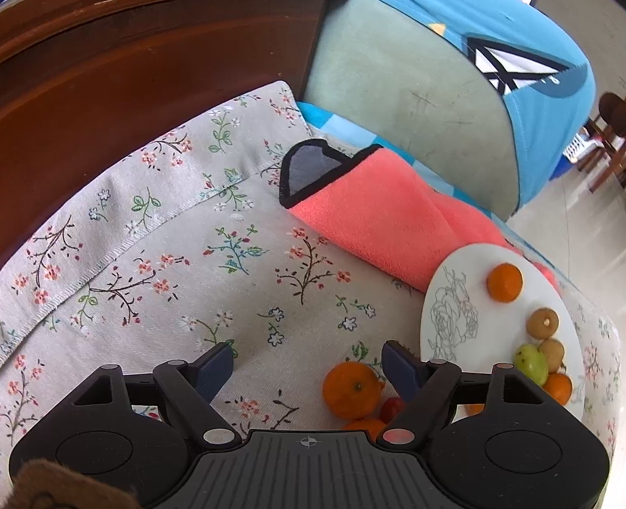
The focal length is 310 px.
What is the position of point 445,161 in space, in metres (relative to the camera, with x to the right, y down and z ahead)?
(0.159, -0.113, 0.332)

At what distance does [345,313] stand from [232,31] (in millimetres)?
243

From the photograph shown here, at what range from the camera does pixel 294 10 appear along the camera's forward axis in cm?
23.7

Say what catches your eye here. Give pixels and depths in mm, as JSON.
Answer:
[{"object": "pink towel", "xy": [391, 231], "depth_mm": 219}, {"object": "dark wooden headboard", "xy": [125, 79], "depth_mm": 154}, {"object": "orange", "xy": [352, 389], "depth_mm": 144}]

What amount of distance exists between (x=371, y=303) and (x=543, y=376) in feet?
0.483

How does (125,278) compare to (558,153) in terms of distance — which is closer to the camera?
(125,278)

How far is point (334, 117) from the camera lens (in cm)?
34.0

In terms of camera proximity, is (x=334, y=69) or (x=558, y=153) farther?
(x=334, y=69)

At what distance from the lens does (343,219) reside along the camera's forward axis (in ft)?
0.697

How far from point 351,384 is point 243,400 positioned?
0.193 feet

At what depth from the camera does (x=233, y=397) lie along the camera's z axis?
0.149 metres

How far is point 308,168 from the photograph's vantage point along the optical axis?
26.2cm

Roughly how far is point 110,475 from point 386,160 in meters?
0.265

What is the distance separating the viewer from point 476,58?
23.2 centimetres

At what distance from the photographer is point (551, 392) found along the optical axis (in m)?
0.164

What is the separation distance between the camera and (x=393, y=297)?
212 millimetres

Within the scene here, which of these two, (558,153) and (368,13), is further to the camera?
(368,13)

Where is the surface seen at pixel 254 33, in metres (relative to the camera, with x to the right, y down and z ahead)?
(-0.052, -0.202, 0.223)
